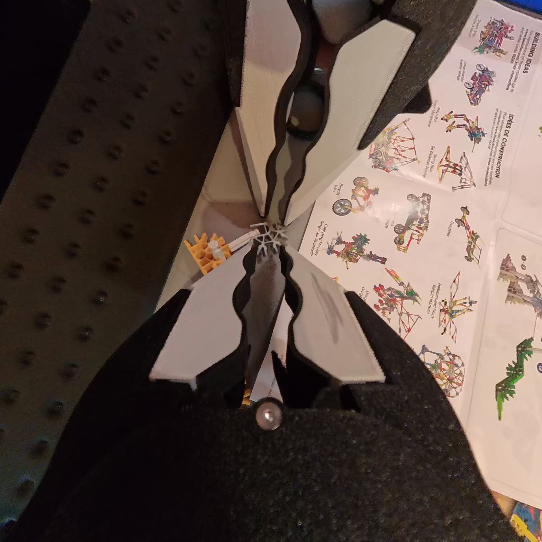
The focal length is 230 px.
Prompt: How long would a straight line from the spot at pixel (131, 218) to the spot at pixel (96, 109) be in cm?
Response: 7.1

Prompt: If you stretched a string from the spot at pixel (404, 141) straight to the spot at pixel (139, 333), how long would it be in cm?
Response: 22.0

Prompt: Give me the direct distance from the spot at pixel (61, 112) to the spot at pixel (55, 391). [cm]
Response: 16.5

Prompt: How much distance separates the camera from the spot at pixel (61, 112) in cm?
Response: 13.8

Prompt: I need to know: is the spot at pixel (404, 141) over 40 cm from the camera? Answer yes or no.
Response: no

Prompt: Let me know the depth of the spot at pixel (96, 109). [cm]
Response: 14.1

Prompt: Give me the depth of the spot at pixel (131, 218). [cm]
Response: 14.0

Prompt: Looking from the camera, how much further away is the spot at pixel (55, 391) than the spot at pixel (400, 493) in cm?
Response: 8.7

